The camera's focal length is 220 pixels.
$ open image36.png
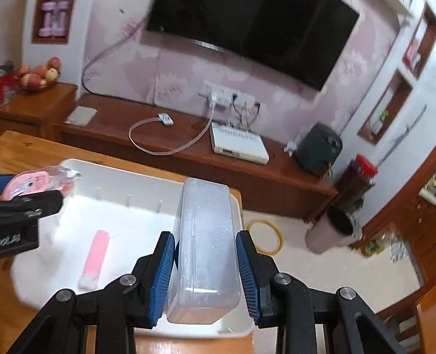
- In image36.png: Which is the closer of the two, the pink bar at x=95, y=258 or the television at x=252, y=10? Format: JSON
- {"estimate": "pink bar"}
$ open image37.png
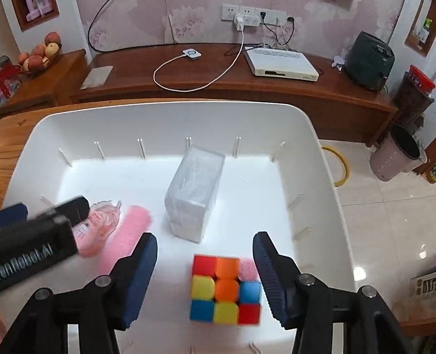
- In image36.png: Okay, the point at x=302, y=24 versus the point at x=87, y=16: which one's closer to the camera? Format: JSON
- {"estimate": "point at x=87, y=16"}
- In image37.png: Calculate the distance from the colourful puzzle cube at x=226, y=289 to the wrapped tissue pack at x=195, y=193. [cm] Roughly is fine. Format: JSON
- {"estimate_cm": 8}
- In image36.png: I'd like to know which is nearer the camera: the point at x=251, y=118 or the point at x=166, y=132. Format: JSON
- {"estimate": "point at x=166, y=132"}
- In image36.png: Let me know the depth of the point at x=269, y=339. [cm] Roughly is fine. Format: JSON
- {"estimate_cm": 86}
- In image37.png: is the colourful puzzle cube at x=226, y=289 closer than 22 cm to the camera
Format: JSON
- {"estimate": true}
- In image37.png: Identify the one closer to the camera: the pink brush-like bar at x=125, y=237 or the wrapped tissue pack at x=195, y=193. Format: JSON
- {"estimate": "wrapped tissue pack"}
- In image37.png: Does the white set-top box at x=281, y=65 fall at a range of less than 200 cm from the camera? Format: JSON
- {"estimate": true}
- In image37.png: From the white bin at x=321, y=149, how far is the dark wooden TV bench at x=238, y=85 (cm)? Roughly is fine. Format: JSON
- {"estimate_cm": 74}
